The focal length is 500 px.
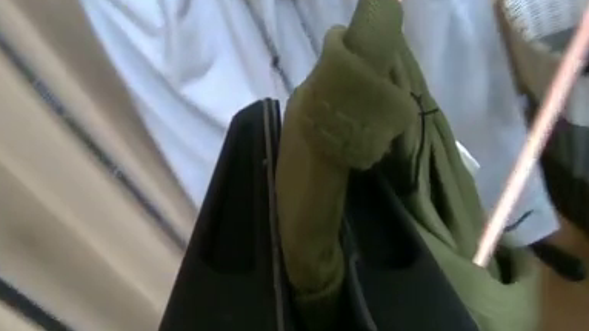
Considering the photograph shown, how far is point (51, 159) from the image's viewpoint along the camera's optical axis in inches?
26.70

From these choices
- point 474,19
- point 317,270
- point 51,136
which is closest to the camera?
point 317,270

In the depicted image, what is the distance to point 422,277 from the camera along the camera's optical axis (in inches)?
3.38

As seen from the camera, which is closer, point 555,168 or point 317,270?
point 317,270

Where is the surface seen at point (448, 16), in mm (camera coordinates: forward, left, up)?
(511, -152, 150)

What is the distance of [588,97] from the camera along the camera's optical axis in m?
0.864

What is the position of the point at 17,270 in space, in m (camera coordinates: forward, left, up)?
(0.723, 0.412, -0.156)

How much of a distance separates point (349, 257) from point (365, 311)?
0.033 ft

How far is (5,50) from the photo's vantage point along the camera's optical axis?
1.832 feet

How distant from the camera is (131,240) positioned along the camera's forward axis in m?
0.829

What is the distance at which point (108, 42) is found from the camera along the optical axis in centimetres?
62.9

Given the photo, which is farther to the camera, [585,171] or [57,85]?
[585,171]

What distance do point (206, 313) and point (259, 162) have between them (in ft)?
0.123

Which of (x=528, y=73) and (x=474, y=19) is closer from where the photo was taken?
(x=474, y=19)

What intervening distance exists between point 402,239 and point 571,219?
1.194 meters

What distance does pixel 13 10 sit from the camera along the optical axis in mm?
536

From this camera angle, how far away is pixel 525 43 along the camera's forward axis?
3.030ft

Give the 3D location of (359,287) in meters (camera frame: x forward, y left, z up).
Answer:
(0.082, -0.010, -0.019)

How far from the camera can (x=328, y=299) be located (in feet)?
0.277

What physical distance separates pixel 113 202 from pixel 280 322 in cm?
72.6

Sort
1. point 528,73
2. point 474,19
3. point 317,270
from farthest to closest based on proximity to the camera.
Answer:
point 528,73 → point 474,19 → point 317,270

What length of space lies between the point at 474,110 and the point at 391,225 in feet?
1.894
